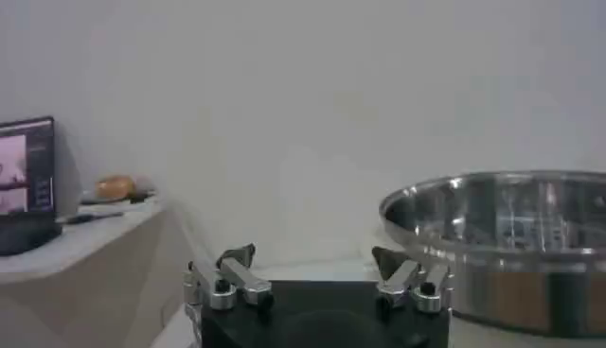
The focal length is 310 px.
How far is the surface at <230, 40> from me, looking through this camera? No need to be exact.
72 centimeters
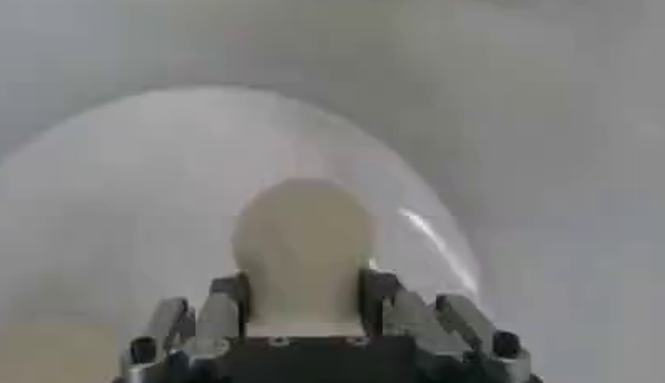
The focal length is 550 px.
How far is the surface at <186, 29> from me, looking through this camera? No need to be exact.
29 centimeters
